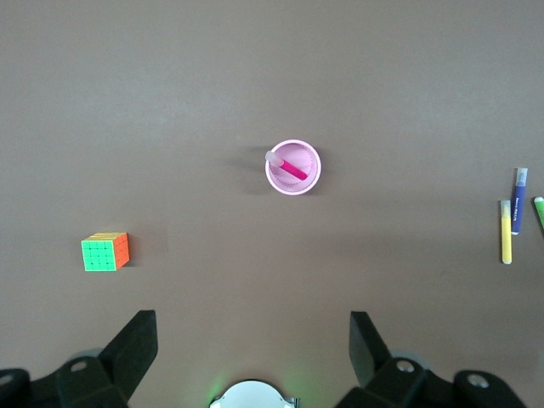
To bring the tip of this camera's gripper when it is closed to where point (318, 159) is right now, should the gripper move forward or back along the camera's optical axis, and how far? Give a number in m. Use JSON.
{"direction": "forward", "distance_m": 0.376}

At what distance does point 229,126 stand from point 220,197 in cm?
13.8

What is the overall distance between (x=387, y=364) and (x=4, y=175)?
785 mm

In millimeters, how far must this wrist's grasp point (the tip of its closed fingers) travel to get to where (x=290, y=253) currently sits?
503

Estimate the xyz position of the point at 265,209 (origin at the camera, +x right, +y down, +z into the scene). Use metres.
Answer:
(-0.017, 0.004, 0.649)

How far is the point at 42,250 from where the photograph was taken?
0.667 m

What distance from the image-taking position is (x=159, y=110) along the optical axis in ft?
2.022

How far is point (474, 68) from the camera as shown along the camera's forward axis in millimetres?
598

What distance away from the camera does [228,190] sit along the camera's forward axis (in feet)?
2.109

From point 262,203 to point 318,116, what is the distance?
0.647 feet

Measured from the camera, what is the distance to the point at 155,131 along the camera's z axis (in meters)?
0.623

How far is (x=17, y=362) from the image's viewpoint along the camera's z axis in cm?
71.4

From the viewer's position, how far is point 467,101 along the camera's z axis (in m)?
0.609

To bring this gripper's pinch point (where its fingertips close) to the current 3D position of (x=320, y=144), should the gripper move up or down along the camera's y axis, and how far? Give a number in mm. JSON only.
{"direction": "up", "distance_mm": 183}

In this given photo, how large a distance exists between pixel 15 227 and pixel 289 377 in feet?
2.131

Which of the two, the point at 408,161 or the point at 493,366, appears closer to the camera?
the point at 408,161

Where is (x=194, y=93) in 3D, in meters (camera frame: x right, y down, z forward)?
(-0.149, -0.211, 0.610)

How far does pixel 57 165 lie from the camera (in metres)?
0.636

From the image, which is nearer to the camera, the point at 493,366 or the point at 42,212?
the point at 42,212

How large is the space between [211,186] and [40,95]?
36.0 centimetres

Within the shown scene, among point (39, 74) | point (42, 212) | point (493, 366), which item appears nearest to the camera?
point (39, 74)

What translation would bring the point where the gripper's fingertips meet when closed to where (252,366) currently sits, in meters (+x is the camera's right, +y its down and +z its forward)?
(-0.036, 0.283, 0.547)

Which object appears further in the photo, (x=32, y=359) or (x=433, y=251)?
(x=32, y=359)

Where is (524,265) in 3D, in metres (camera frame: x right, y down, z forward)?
(0.512, 0.119, 0.666)

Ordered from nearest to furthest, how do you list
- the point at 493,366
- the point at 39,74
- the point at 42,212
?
the point at 39,74 < the point at 42,212 < the point at 493,366

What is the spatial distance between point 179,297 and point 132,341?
591 millimetres

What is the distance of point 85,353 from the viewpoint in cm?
70.9
